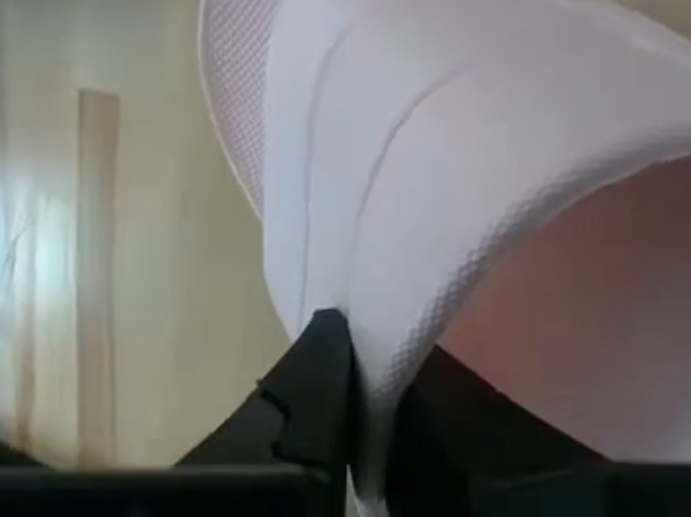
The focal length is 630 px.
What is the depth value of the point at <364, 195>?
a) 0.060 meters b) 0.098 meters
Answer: b
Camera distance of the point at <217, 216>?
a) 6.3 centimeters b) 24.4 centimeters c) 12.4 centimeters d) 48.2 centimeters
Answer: b
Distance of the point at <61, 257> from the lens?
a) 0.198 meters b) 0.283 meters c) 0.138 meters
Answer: b
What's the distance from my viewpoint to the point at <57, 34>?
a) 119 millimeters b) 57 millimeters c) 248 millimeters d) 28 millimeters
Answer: c
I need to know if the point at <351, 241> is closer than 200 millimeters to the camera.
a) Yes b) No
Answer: a
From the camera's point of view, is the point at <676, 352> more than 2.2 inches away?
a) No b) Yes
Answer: b
